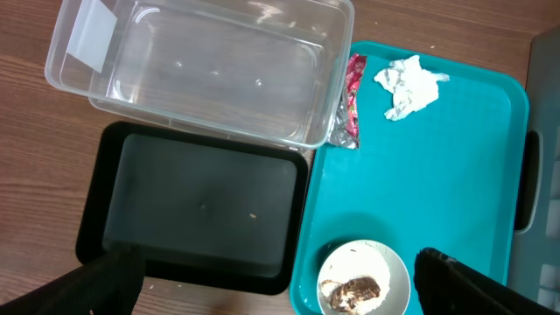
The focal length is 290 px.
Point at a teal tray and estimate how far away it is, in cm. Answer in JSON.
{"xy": [437, 175], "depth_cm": 42.3}
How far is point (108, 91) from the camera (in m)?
0.40
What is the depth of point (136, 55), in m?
0.41
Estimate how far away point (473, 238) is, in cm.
41.9
